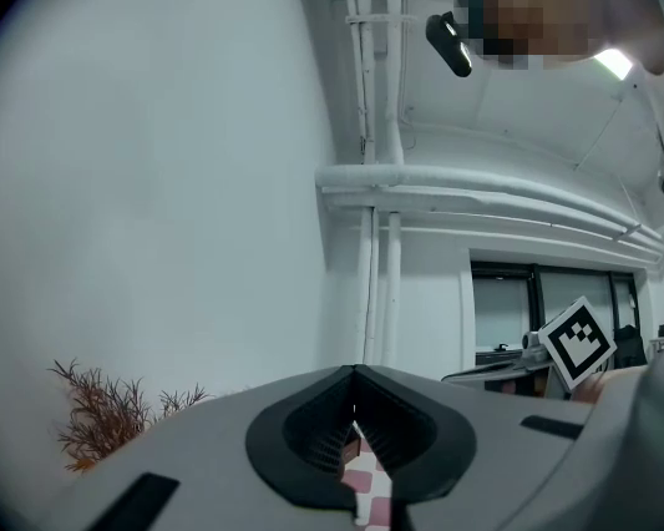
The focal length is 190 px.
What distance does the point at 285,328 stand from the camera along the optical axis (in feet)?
2.704

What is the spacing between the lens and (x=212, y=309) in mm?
430

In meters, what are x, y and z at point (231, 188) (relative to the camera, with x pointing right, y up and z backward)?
(-0.279, 0.212, -0.479)

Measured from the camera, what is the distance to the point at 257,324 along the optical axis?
619mm

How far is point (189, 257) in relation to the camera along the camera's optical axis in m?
0.369

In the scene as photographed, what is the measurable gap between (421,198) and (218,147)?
1.169 metres

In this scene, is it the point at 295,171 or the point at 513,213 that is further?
the point at 513,213

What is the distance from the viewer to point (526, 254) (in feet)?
4.038

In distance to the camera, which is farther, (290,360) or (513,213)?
(513,213)

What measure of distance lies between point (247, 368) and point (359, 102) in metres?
1.762

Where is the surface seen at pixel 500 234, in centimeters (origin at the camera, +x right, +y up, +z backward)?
(147.9, 29.9, -129.5)

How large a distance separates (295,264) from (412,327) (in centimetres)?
92.6

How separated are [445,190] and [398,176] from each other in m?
0.416

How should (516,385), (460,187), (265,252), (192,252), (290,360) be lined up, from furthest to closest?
(460,187)
(290,360)
(265,252)
(192,252)
(516,385)

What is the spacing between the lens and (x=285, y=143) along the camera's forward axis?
0.742 metres

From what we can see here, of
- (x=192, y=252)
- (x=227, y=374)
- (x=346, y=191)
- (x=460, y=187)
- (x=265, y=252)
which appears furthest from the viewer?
(x=346, y=191)

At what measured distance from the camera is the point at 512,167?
134.9 centimetres

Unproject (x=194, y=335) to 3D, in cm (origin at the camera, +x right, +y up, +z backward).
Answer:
(-31.8, -15.5, -37.1)

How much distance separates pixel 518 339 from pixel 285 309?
7.070 feet

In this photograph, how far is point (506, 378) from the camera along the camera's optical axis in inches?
4.67

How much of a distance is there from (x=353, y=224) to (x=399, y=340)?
39.58 inches

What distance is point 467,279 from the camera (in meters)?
1.242
